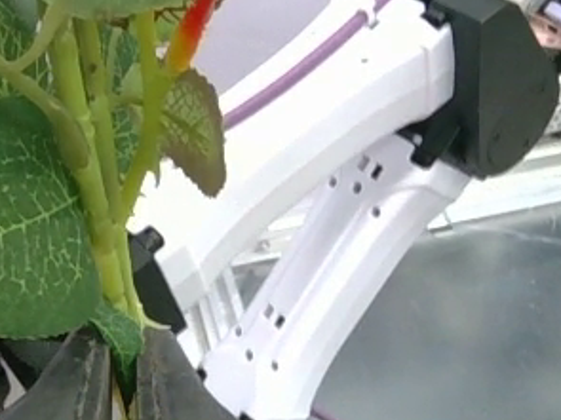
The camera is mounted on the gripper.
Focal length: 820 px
From the camera, how far is the point at (139, 52)? Use centimetres. Round it.
11 cm
At what distance from the camera does the point at (170, 272) appear? Use centimetres. Round it.
35 cm
Distance from camera: which is greater, the point at (56, 145) or the point at (373, 99)?
The point at (373, 99)
Which is more close to camera, the point at (48, 190) or the point at (510, 293)?
The point at (48, 190)
What distance separates the point at (44, 139) from the camera? Use centimetres. Round it.
11 cm
